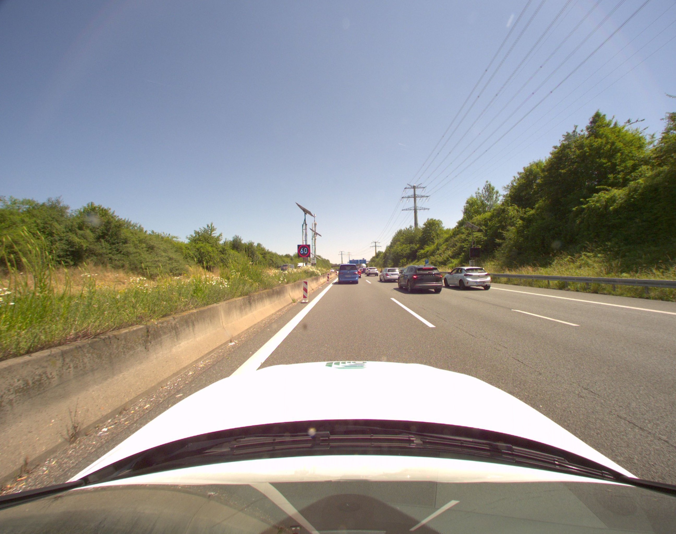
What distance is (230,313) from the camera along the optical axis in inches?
225

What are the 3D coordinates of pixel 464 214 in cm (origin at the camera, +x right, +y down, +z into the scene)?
(2218, -916, 4627)

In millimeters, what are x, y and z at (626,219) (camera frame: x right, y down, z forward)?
(19606, -3112, 17474)

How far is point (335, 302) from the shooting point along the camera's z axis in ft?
36.4

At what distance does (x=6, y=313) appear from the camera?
2470 millimetres

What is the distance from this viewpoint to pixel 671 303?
30.0ft

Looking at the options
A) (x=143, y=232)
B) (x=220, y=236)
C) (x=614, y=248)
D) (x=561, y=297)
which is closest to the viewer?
(x=561, y=297)

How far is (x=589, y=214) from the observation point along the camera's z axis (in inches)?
771

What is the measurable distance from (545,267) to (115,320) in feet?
84.0

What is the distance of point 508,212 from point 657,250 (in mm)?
16834

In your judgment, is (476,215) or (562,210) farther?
(476,215)

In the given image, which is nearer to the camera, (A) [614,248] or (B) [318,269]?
(A) [614,248]

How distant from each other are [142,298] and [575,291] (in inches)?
725

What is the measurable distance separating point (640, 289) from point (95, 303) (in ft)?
60.6

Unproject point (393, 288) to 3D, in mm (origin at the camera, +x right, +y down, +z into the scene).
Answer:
(3581, 1580, 17778)

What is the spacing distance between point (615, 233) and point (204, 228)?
60695 millimetres

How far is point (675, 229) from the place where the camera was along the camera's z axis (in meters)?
14.7

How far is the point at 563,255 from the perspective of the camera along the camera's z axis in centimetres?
2050

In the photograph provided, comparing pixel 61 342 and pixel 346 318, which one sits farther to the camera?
pixel 346 318

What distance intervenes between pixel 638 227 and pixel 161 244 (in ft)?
169

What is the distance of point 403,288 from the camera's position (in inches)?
687

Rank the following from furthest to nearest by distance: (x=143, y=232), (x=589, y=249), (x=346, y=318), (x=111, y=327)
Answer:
(x=143, y=232) → (x=589, y=249) → (x=346, y=318) → (x=111, y=327)

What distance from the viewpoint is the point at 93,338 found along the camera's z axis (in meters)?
2.69
